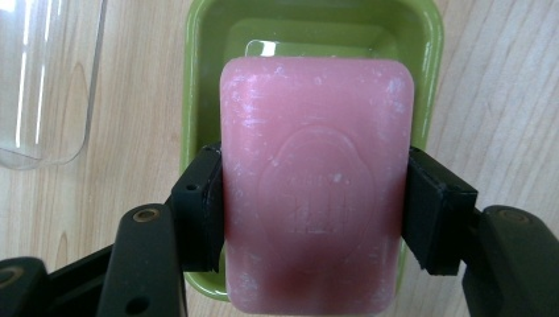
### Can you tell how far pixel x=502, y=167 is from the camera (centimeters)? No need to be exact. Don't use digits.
Thirteen centimetres

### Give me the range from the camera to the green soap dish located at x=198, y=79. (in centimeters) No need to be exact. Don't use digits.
Eleven centimetres

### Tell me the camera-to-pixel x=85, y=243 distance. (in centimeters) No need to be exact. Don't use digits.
Seventeen centimetres

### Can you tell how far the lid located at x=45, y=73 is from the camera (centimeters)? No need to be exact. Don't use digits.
Sixteen centimetres

